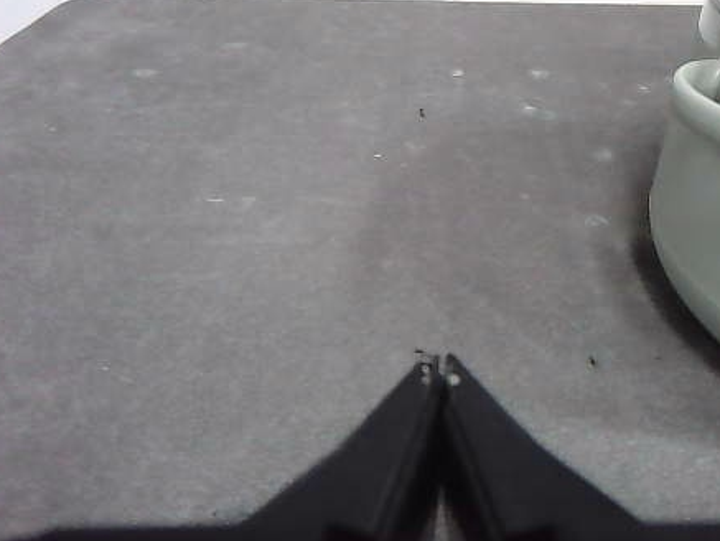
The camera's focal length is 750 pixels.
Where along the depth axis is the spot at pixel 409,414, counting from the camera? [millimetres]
106 mm.
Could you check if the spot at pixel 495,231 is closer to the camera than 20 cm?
No.
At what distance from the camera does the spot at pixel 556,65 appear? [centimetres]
58.0 cm.
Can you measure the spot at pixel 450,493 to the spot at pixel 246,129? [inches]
16.0 in.
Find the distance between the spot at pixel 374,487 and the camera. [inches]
3.4 in.
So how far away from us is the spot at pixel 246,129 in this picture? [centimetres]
48.9 cm.
